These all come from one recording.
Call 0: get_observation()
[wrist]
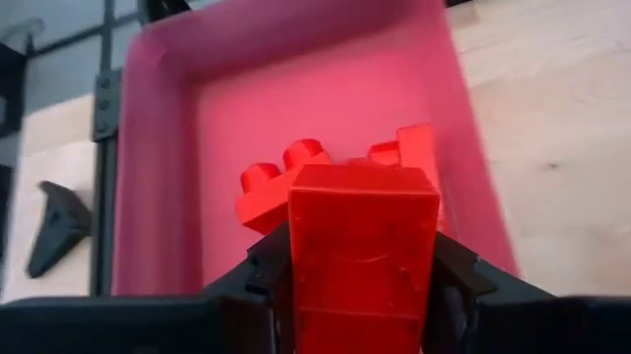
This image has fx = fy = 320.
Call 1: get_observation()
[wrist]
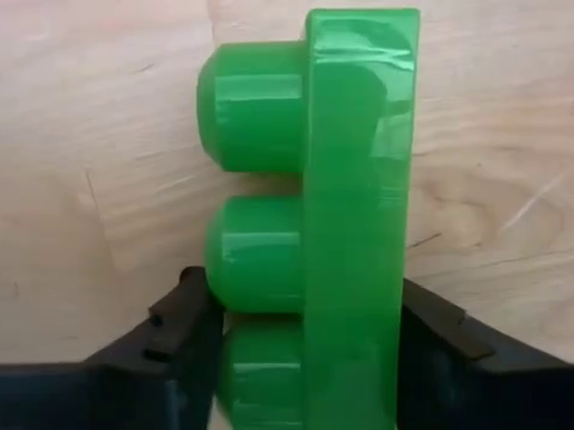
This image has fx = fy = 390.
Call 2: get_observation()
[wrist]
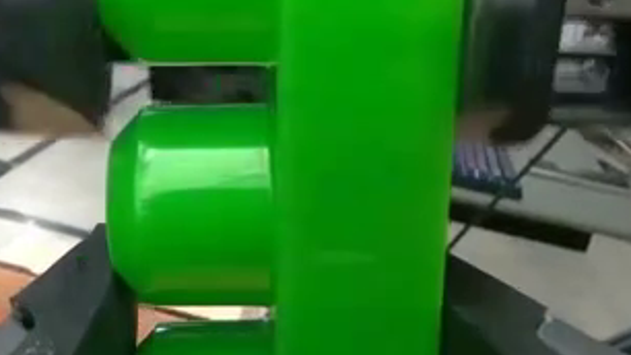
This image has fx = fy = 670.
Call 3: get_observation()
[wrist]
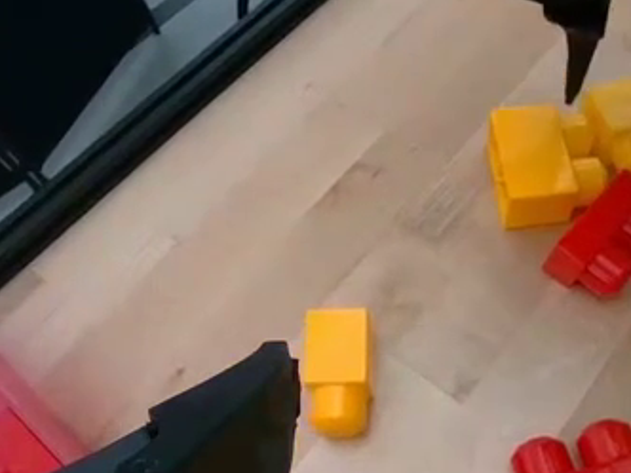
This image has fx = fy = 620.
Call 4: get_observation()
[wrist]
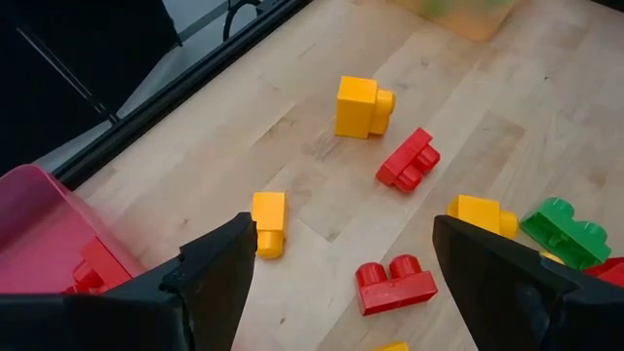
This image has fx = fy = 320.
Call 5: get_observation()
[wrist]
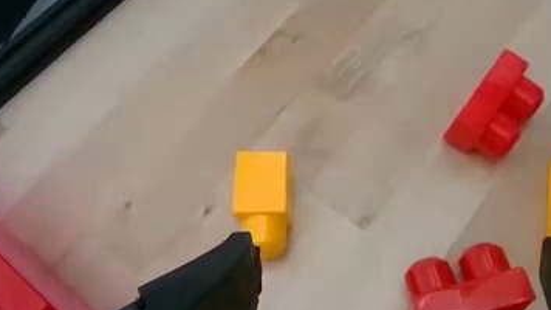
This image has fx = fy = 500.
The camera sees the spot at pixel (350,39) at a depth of 0.37 m.
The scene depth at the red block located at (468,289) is 0.25 m.
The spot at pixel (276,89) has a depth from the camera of 0.36 m.
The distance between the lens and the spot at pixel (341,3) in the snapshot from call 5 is 0.38 m.
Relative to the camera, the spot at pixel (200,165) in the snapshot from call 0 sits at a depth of 0.24 m.
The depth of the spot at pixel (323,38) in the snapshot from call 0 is 0.22 m.
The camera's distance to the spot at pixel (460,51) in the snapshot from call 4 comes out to 0.43 m.
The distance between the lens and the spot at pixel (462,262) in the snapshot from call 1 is 0.11 m.
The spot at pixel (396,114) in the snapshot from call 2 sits 0.07 m from the camera.
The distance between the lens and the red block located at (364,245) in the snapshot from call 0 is 0.07 m.
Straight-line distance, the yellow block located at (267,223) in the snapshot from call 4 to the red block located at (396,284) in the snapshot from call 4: 0.12 m.
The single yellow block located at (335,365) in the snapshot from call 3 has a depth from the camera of 0.29 m.
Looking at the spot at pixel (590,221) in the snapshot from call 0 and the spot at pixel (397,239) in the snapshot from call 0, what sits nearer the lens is the spot at pixel (397,239) in the snapshot from call 0.
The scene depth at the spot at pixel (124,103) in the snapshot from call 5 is 0.37 m.
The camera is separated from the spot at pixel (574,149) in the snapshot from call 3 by 0.34 m.
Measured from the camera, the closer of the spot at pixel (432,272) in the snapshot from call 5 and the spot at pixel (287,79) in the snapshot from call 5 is the spot at pixel (432,272) in the snapshot from call 5.
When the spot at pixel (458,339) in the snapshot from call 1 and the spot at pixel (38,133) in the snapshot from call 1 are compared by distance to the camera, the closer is the spot at pixel (458,339) in the snapshot from call 1.
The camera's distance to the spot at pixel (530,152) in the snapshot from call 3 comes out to 0.33 m.
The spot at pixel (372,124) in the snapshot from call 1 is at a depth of 0.07 m.
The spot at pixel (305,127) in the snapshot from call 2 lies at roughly 0.07 m from the camera.
